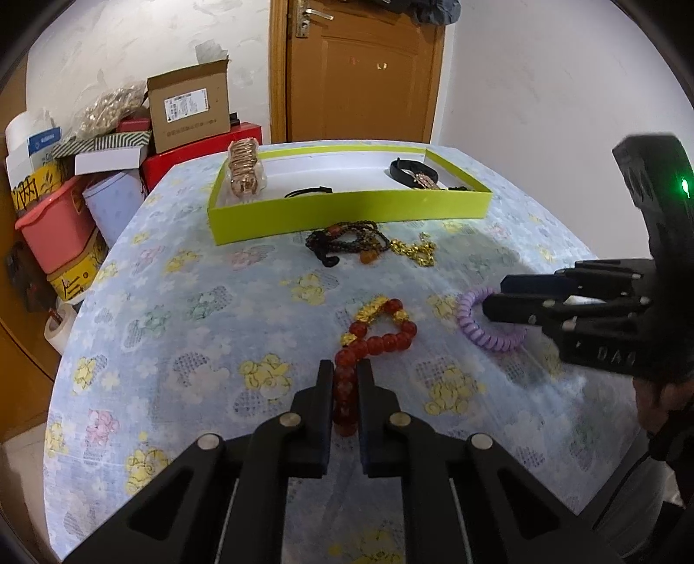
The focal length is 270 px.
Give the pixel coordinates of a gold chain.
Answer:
[419, 251]

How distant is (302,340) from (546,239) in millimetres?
303

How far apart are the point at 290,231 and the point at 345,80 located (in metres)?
1.028

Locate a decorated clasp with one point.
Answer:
(412, 171)

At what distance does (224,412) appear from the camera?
0.111 m

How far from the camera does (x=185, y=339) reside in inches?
5.41

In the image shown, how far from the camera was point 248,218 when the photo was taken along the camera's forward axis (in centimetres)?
19.4

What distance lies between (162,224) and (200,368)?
192 millimetres

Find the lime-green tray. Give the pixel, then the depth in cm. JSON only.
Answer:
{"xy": [347, 214], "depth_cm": 21.6}

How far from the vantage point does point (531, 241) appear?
0.785 feet

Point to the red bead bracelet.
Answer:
(381, 333)

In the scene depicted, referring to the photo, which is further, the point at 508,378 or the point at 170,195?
the point at 170,195

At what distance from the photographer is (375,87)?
2.976ft

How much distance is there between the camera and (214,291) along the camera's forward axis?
0.165 m

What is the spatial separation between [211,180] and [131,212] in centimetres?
47.6

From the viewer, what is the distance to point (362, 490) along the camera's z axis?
0.090 metres

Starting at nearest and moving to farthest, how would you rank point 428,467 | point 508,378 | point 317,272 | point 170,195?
point 428,467, point 508,378, point 317,272, point 170,195

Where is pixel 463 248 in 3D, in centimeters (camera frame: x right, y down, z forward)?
(10.5, -4.3, 21.4)

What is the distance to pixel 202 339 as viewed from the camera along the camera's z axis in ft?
0.455

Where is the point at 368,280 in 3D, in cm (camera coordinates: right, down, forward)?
(1.7, -1.2, 17.9)

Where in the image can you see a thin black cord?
(309, 191)

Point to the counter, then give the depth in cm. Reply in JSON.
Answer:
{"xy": [182, 303], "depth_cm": 15.6}
